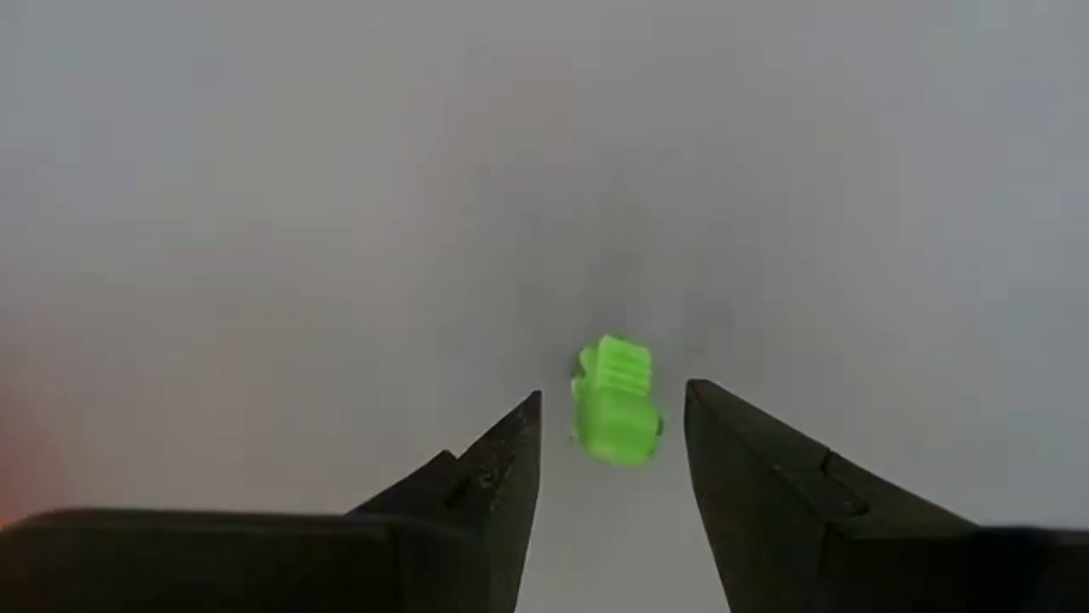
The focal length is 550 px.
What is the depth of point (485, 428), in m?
0.131
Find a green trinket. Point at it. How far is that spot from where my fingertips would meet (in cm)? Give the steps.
Where the fingertips would meet: at (600, 409), depth ≈ 11.0 cm
Green trinket: at (615, 399), depth ≈ 10.9 cm
Ahead = object depth - fingertip depth = 10.9 - 11.0 = -0.1 cm
Right of the fingertips ≈ 0.3 cm
Down from the fingertips ≈ -0.2 cm
Distance = sqrt(ahead^2 + right^2 + down^2) = sqrt((-0.1)^2 + 0.3^2 + (-0.2)^2) = 0.4 cm
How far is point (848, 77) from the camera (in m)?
0.119
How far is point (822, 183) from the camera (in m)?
0.123
